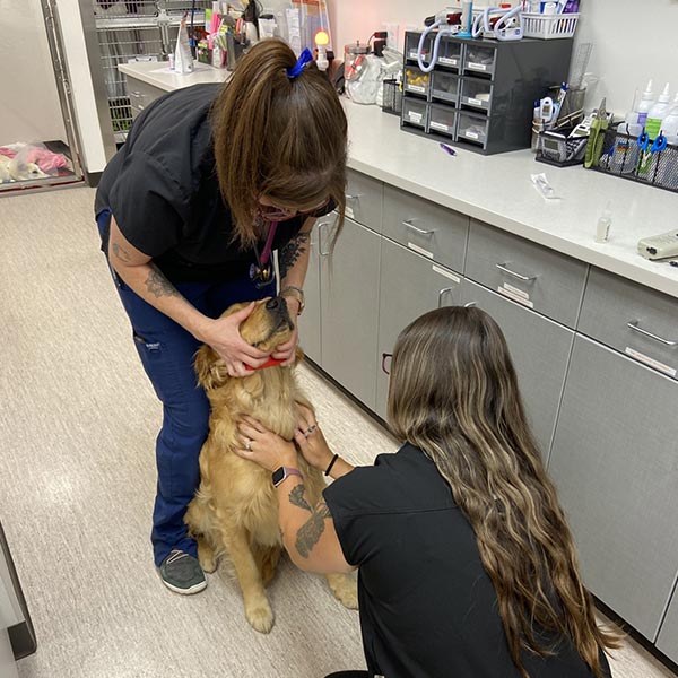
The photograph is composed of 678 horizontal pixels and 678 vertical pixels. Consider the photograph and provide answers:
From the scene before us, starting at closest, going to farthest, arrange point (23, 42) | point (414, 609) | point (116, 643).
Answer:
point (414, 609)
point (116, 643)
point (23, 42)

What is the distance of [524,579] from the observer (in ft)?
2.88

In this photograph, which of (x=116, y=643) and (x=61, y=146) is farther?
(x=61, y=146)

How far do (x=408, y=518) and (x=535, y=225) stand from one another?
2.80 ft

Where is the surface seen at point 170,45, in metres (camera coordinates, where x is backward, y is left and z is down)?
(-4.35, 1.12, -1.95)

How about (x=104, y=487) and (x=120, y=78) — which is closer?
(x=104, y=487)

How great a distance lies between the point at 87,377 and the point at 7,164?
2689mm

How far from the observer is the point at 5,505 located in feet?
6.66

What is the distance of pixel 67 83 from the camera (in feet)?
14.4

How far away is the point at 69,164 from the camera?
4.78m

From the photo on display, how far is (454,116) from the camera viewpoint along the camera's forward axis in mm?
2107

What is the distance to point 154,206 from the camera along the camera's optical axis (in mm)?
1173

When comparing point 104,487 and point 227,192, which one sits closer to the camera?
point 227,192

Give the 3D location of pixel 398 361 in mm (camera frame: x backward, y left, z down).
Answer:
(-1004, -91, 34)

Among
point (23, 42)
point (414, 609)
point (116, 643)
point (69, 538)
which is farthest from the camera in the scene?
point (23, 42)

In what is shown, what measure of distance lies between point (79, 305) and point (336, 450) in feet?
5.39

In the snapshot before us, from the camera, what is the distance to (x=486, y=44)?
1.91 meters

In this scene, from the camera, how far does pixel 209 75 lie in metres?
3.22

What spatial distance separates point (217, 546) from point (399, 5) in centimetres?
216

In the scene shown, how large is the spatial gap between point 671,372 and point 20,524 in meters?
1.81

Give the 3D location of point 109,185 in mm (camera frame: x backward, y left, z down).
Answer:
(-1367, 481, -320)

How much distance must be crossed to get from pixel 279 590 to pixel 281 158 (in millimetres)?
1232

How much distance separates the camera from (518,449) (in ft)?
3.21
